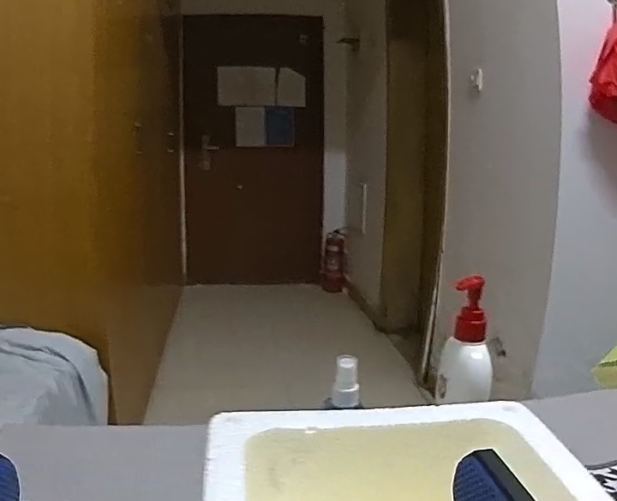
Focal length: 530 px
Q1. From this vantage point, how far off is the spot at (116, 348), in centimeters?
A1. 151 centimeters.

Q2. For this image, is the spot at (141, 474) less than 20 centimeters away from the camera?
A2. No.

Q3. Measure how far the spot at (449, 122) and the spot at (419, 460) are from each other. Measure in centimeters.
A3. 205 centimeters.

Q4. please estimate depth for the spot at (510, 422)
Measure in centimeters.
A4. 26 centimeters.

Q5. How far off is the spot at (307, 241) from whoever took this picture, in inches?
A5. 158 inches.

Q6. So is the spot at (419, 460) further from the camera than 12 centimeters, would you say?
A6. Yes.

